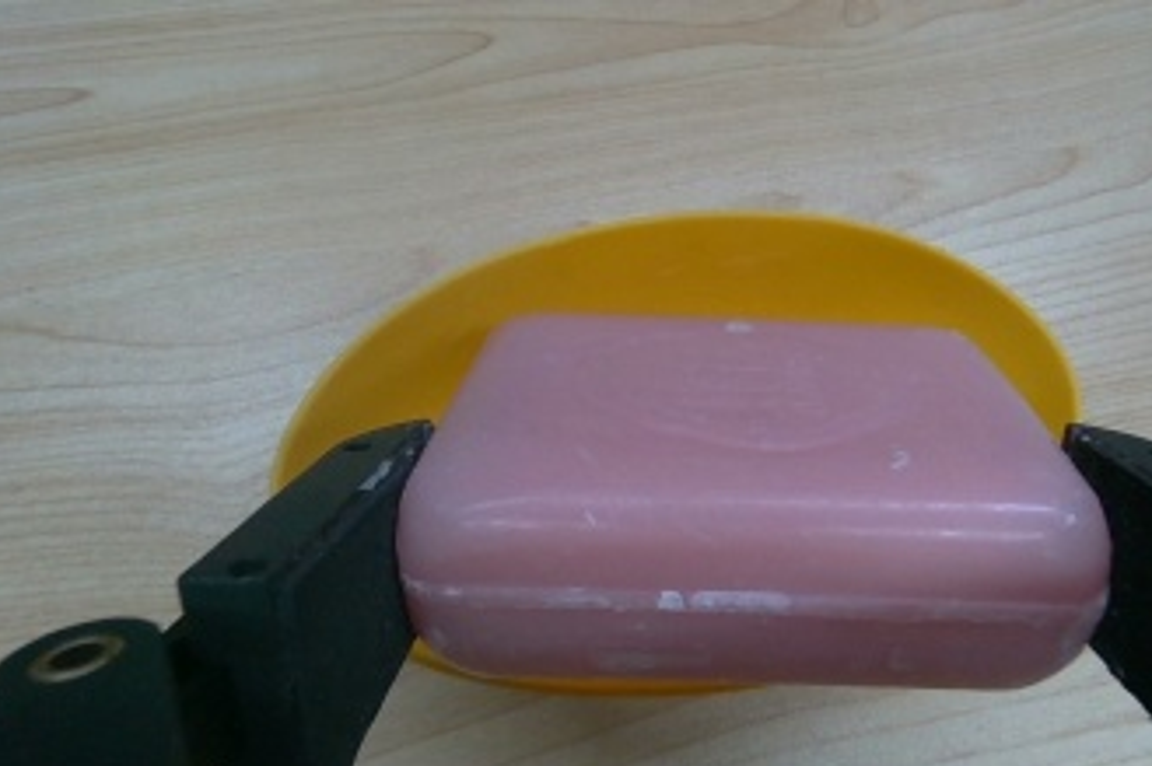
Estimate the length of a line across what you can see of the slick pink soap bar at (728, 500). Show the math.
Actual size ~ 7.1 cm
Opposite edges: (408, 493), (1098, 509)
Size in pixels = sqrt((1098 - 408)**2 + (509 - 493)**2) = 690 px
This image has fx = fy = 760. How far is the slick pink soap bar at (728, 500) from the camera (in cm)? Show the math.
Distance from the camera = focal length * actual size / size in pixels = 760 * 7.1 / 690 = 7.8 cm
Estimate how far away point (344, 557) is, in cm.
7.1
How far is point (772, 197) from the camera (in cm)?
19.8
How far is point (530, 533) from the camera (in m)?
0.075
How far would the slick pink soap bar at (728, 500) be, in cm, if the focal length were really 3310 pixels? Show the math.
Distance from the camera = focal length * actual size / size in pixels = 3310 * 7.1 / 690 = 34.1 cm
